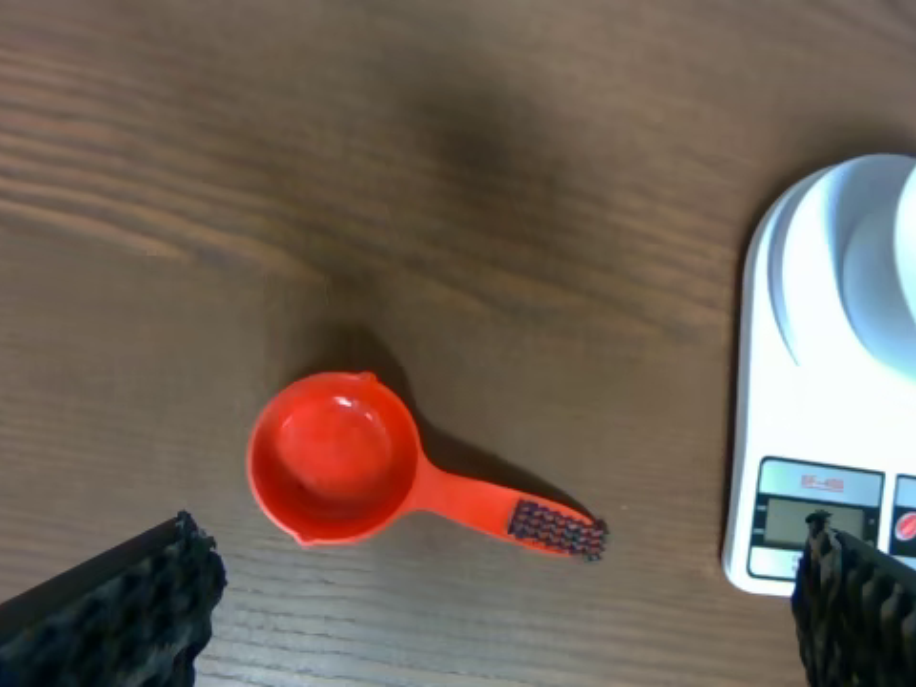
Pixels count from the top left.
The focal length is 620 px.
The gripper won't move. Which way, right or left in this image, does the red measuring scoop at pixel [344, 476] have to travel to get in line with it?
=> right
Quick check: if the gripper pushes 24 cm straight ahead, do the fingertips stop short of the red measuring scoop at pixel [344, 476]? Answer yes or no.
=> No.
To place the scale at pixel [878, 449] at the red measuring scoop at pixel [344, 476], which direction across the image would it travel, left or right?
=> left
